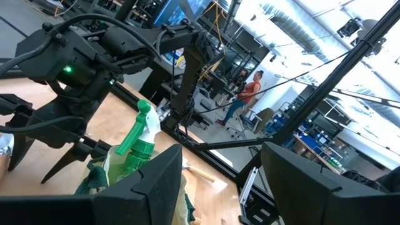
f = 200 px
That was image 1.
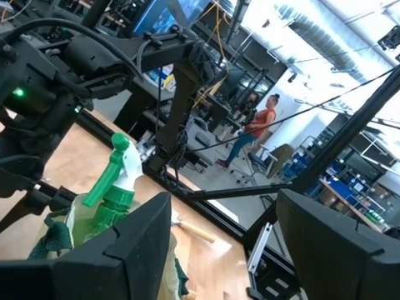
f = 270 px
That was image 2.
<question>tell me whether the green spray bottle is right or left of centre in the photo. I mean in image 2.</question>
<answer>Left</answer>
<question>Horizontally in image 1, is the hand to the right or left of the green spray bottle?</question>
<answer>Right</answer>
